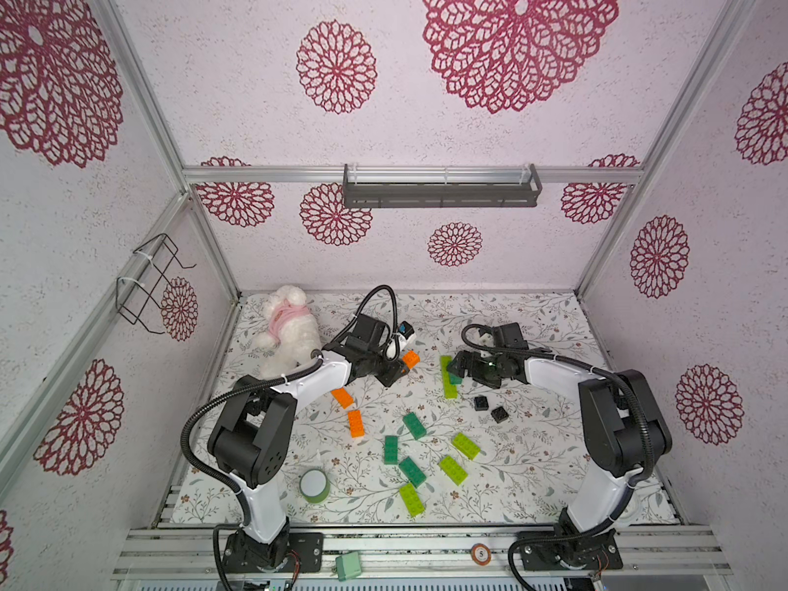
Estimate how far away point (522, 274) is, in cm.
123.7
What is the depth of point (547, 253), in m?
1.163
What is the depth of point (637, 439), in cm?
45.6
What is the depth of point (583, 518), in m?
0.631
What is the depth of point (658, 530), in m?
0.793
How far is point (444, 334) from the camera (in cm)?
113.4
